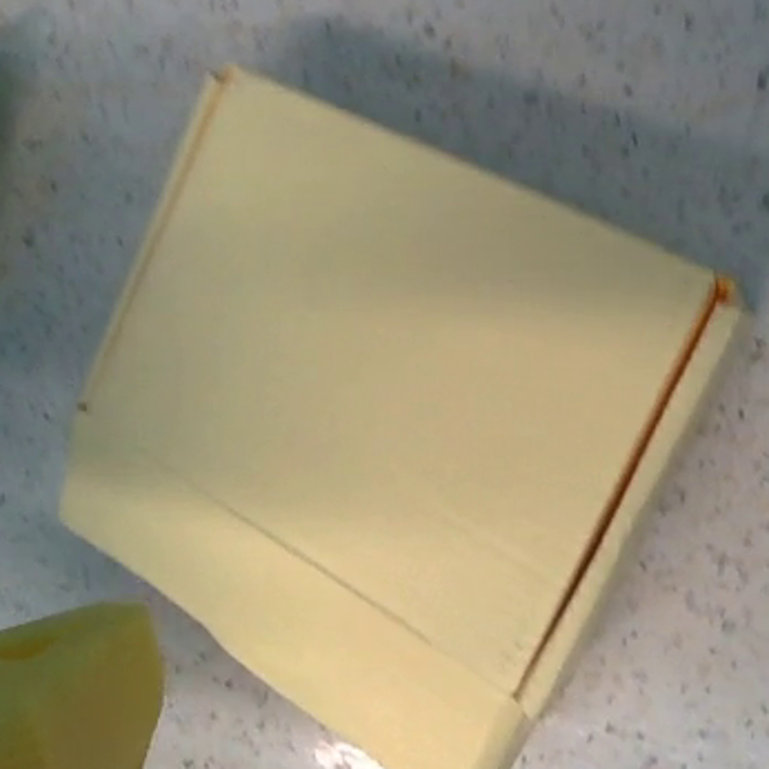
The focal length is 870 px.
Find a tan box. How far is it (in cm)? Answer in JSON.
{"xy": [392, 396], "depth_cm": 20.4}
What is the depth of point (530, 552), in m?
0.188
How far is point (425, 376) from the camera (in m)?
0.201
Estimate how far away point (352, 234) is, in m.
0.212
